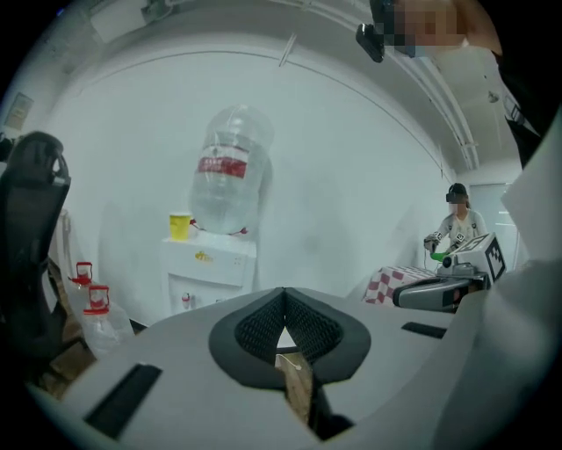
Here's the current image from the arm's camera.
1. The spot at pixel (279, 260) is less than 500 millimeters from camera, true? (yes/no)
No
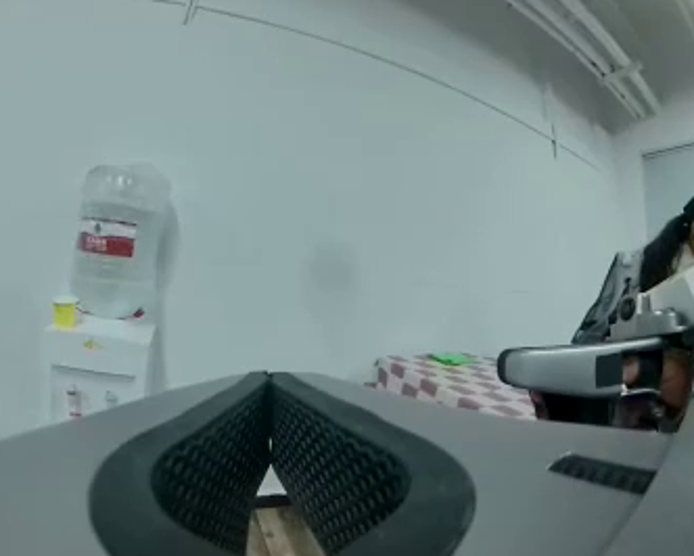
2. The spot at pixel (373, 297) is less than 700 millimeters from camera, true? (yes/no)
No
